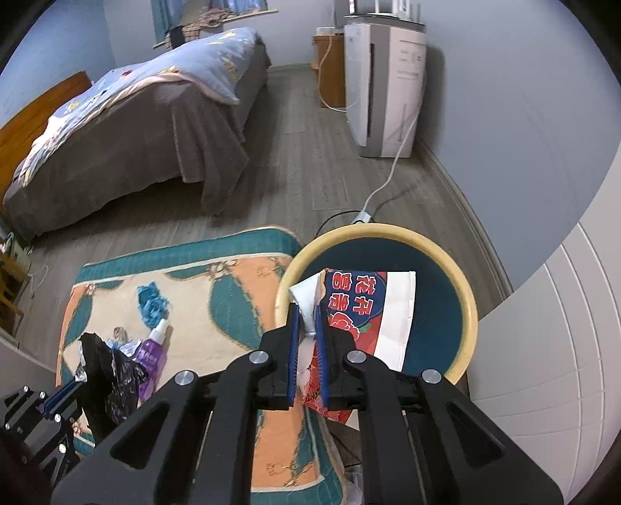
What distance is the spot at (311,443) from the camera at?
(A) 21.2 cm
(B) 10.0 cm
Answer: A
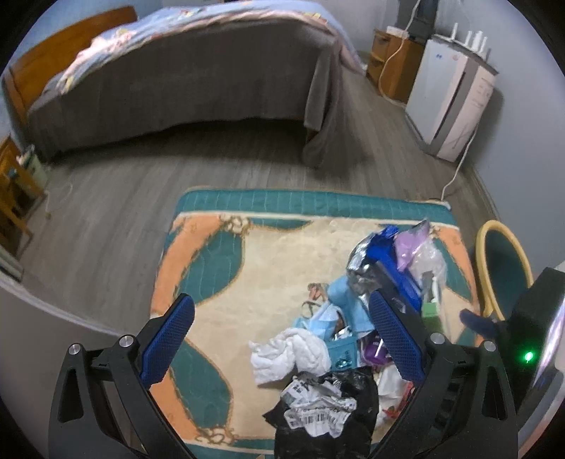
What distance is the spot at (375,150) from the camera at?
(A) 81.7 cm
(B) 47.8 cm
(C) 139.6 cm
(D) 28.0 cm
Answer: A
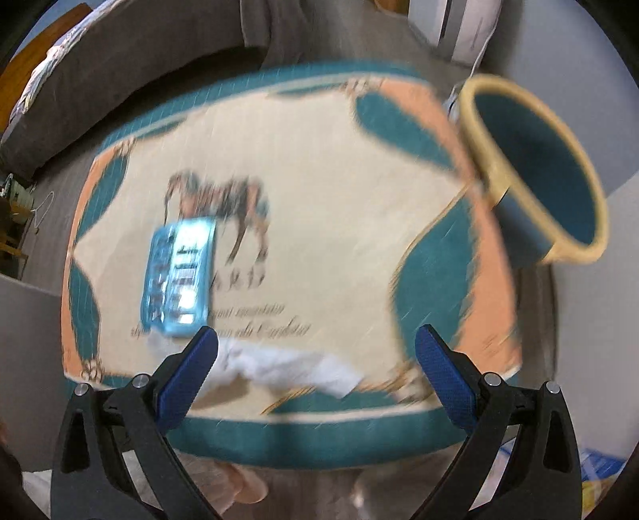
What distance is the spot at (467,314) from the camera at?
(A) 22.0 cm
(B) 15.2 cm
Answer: B
